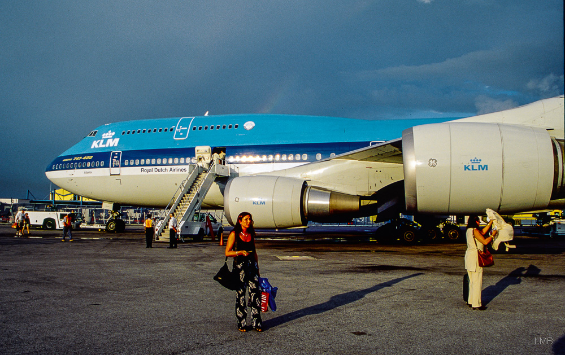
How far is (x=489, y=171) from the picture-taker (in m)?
9.52

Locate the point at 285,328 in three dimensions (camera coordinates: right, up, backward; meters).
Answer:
(0.03, -1.70, -4.35)

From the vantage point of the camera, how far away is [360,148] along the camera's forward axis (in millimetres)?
15609

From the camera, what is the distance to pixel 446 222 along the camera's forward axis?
18094 mm

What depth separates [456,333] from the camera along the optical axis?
4.14 meters

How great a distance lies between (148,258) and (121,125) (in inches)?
481

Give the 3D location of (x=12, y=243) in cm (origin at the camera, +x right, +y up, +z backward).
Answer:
(-1066, -261, -1525)

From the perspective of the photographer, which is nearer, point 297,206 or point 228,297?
point 228,297

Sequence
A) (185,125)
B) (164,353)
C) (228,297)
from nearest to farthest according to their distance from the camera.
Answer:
(164,353) → (228,297) → (185,125)

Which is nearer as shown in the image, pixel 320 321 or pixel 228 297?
pixel 320 321

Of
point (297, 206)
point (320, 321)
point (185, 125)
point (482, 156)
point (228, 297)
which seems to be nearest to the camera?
point (320, 321)

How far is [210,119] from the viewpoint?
18562mm

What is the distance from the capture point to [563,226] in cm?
2073

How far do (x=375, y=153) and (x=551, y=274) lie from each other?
5.96m

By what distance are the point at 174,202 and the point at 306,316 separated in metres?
12.3

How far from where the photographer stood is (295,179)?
1311 cm

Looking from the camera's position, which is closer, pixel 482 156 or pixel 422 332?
pixel 422 332

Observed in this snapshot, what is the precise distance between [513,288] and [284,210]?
702 centimetres

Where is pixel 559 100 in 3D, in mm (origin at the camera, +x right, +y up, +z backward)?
(8197, 2289, -11438)

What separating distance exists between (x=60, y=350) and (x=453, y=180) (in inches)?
354

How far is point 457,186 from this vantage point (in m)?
9.77

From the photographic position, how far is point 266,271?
802 cm

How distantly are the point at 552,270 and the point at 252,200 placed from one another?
8.13m
